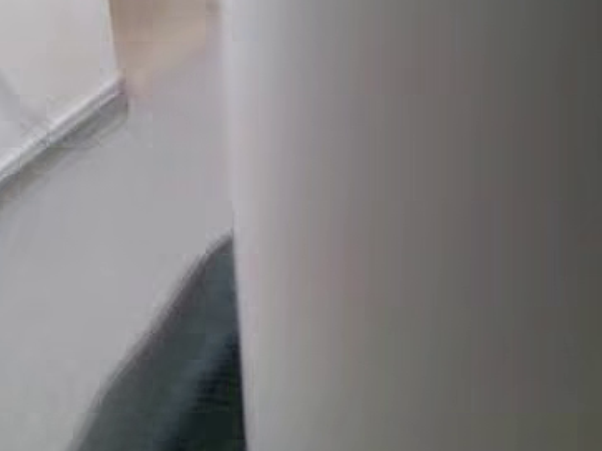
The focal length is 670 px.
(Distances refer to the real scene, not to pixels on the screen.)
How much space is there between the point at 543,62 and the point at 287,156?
0.91 inches

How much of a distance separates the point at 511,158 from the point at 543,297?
1.2 cm

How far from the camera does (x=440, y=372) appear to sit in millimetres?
59

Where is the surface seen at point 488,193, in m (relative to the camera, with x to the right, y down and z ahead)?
(0.014, -0.002, 0.050)

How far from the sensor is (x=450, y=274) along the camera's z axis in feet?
0.179

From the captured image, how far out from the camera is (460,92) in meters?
0.048

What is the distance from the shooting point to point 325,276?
6.0 cm

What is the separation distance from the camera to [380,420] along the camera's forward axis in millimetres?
63

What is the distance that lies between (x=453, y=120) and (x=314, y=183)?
1.4 centimetres

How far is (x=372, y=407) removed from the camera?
6.3cm

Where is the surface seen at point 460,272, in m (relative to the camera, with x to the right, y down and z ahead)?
(0.013, 0.004, 0.054)

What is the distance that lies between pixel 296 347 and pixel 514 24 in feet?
0.117

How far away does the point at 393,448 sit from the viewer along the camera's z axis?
2.52 inches

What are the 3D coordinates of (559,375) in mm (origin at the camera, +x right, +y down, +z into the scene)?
(22, 12, 55)

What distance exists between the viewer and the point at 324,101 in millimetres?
54

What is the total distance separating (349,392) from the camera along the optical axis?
0.064 m

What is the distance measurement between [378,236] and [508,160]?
0.50 inches
